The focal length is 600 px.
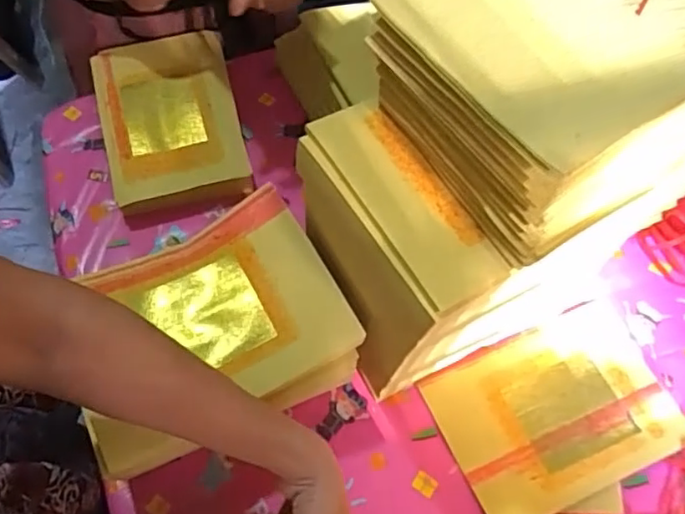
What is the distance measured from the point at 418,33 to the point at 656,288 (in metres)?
0.505

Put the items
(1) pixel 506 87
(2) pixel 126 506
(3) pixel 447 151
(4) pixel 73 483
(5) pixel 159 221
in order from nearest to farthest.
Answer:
1. (1) pixel 506 87
2. (3) pixel 447 151
3. (4) pixel 73 483
4. (2) pixel 126 506
5. (5) pixel 159 221

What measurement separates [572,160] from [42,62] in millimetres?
1897

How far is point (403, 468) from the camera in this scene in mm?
614

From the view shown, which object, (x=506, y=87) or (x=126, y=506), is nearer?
(x=506, y=87)

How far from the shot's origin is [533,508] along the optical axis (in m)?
0.606

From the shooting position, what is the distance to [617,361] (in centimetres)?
67.1

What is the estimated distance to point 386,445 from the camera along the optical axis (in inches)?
24.49

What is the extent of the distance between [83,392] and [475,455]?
1.331 ft

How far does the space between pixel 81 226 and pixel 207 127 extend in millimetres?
193

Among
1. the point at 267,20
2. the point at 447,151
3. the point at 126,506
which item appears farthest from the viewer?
the point at 267,20

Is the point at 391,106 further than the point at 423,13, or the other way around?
the point at 391,106

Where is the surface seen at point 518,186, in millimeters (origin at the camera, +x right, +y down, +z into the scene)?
(96, -40, 345)

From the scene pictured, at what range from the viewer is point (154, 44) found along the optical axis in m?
0.748

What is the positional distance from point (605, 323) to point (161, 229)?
51.0 centimetres

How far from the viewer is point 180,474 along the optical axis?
23.14 inches

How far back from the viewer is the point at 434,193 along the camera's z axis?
1.377ft

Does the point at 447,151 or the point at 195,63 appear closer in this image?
the point at 447,151

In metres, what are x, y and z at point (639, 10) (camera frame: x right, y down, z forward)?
(0.267, -0.224, 0.564)

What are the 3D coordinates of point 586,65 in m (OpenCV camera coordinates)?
(0.129, -0.103, 0.332)

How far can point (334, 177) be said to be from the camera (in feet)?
1.353

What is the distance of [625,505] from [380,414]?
0.242 metres

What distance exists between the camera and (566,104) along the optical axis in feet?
1.057
